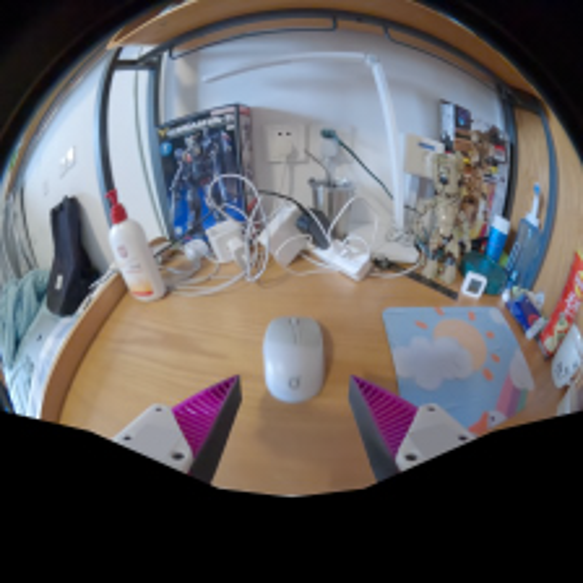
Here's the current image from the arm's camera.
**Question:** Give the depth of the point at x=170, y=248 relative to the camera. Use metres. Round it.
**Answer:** 0.46 metres

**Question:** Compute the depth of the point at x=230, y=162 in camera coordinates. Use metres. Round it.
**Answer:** 0.37 metres

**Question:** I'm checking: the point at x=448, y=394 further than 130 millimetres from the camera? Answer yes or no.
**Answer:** yes

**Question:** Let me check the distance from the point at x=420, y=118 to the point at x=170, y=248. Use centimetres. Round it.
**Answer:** 63 centimetres

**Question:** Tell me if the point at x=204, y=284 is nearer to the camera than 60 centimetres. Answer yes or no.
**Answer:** yes

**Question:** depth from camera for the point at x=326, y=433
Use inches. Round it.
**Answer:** 7 inches

